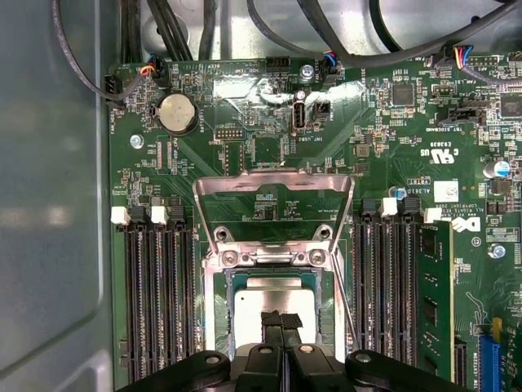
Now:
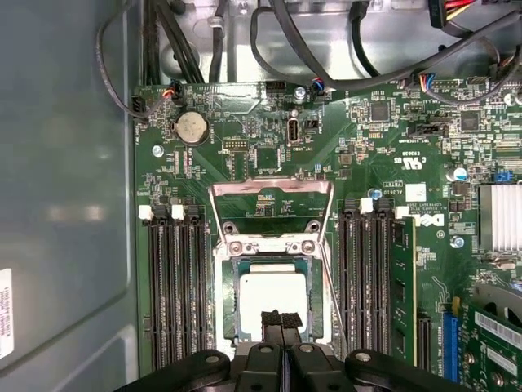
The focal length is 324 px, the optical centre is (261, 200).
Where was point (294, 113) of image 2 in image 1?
[300, 94]
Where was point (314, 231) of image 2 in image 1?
[324, 238]
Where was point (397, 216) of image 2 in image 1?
[427, 220]
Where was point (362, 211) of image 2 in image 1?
[384, 214]
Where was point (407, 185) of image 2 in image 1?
[436, 183]
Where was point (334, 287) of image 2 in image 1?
[349, 305]
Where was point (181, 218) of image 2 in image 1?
[163, 222]
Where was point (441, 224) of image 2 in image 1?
[477, 229]
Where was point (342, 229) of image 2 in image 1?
[358, 236]
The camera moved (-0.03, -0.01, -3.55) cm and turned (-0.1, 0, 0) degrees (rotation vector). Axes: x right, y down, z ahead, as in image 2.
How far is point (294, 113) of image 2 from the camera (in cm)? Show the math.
Same point in image 1: (300, 94)
Lens distortion: small
With the camera's turn undone = (300, 94) rotated by (0.1, 0, 0) degrees = (300, 93)
Parallax in y = 93 - 113 = -20 px
Pixels from centre = 93 - 200 = -107 px
Depth = (focal length * move down - pixels from centre * move ahead) / parallax = (324 * (-0.01) - (-107) * (-3.55)) / (-20) = (-3.24 - 379.85) / (-20) = -383.09 / (-20) = 19.2 cm
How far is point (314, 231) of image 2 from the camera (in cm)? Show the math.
Same point in image 1: (324, 238)
Lens distortion: small
With the camera's turn undone = (324, 238) rotated by (0.1, 0, 0) degrees = (324, 237)
Parallax in x = 324 - 314 = 10 px
Pixels from centre = 324 - 261 = 63 px
Depth = (focal length * move right - pixels from centre * move ahead) / parallax = (324 * (-0.03) - 63 * (-3.55)) / 10 = (-9.72 - (-223.65)) / 10 = 213.93 / 10 = 21.4 cm
